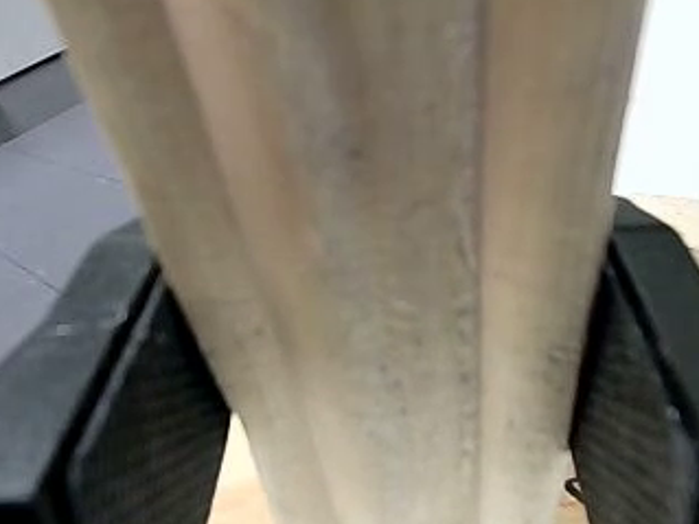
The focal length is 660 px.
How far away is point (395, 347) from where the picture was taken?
6.5 cm

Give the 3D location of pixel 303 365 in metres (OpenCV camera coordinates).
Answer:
(-0.004, 0.010, 0.069)

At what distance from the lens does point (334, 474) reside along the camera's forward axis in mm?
78

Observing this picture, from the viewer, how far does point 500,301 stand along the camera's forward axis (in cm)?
6.2

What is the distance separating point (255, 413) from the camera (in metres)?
0.077

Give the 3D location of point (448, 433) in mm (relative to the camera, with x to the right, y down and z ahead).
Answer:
(11, 18, 72)

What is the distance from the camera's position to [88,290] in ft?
0.221

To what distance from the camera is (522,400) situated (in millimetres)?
70

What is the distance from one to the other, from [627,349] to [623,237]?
1.2 cm

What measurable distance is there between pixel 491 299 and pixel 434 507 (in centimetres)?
3.1

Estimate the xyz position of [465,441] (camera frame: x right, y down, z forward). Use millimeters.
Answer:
(13, 19, 73)

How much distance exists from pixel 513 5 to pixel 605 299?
3.1 centimetres

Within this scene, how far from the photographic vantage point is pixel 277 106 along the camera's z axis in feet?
0.175

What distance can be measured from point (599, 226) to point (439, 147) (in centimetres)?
1.8

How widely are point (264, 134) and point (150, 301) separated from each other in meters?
0.022

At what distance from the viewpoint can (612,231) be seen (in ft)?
0.217

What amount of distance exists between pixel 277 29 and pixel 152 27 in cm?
1.0

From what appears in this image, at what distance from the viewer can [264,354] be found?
0.228 ft
